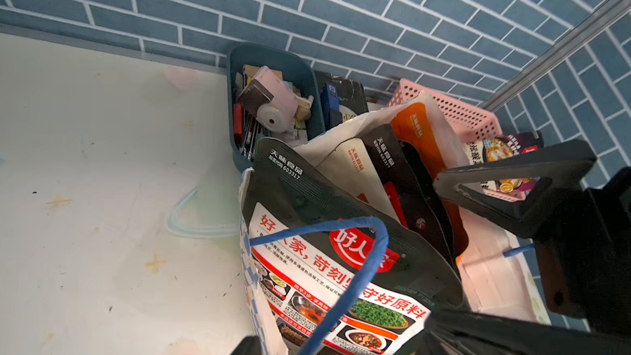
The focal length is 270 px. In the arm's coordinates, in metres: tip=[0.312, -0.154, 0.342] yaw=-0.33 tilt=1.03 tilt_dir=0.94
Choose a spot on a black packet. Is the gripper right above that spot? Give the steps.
Black packet: pixel (336, 275)
Going straight down, the gripper lands at: (227, 338)
Offset right in the picture ~ 0.042 m
Offset up in the picture ~ 0.039 m
Picture right, in the arm's axes = (cos(yaw), sin(yaw)) = (cos(-0.33), sin(-0.33)) = (0.946, -0.324)
Picture up, in the arm's axes = (-sin(yaw), cos(yaw)) = (0.324, 0.946)
Move = offset right * picture right + offset up * picture up = 0.042 * (0.946, -0.324) + 0.039 * (0.324, 0.946) = (0.052, 0.023) m
Target = tip + move = (0.312, -0.154) + (0.052, 0.023) = (0.364, -0.131) m
Length of the move = sqrt(0.052**2 + 0.023**2) = 0.057 m
Lined up (within 0.02 m)? 0.057 >= 0.02, so no
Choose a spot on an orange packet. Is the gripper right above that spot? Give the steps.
Orange packet: pixel (417, 129)
Going straight down, the gripper lands at: (227, 338)
Offset right in the picture ~ 0.118 m
Offset up in the picture ~ 0.171 m
Picture right, in the arm's axes = (cos(yaw), sin(yaw)) = (cos(-0.33), sin(-0.33)) = (0.946, -0.324)
Picture up, in the arm's axes = (-sin(yaw), cos(yaw)) = (0.324, 0.946)
Move = offset right * picture right + offset up * picture up = 0.118 * (0.946, -0.324) + 0.171 * (0.324, 0.946) = (0.167, 0.124) m
Target = tip + move = (0.312, -0.154) + (0.167, 0.124) = (0.479, -0.030) m
Length of the move = sqrt(0.167**2 + 0.124**2) = 0.208 m
Lined up (within 0.02 m)? 0.208 >= 0.02, so no
